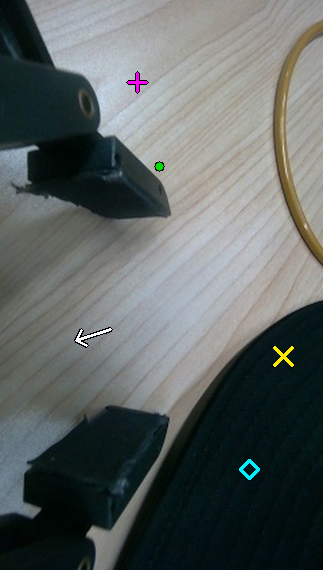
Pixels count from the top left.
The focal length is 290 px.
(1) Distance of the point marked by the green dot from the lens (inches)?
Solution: approx. 5 inches
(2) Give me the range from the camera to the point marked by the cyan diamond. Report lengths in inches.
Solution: approx. 5 inches
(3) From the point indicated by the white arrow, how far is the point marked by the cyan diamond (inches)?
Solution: approx. 4 inches
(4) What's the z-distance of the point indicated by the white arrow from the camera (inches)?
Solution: approx. 4 inches
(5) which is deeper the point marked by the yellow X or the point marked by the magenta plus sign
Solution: the point marked by the yellow X
